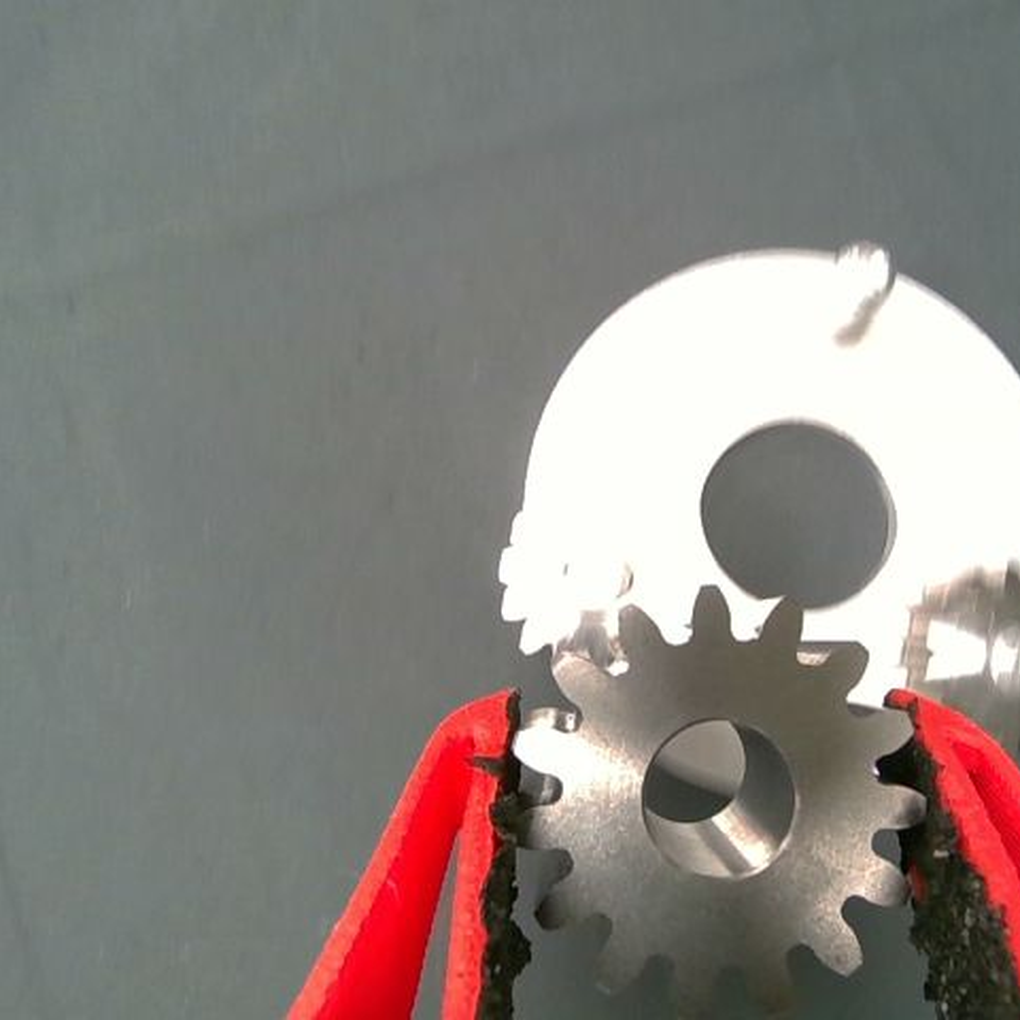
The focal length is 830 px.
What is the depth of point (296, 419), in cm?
21.5
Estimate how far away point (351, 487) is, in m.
0.21
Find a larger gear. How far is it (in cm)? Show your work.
Location: (734, 887)
Endpoints: (525, 836), (877, 776)
Size in the image = sqrt((877 - 525)^2 + (836 - 776)^2) = 357 px
Physical size: about 3.5 cm
Distance = focal length * physical size / size in the image = 830 * 3.5 / 357 = 8.1 cm
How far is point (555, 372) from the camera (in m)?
0.22
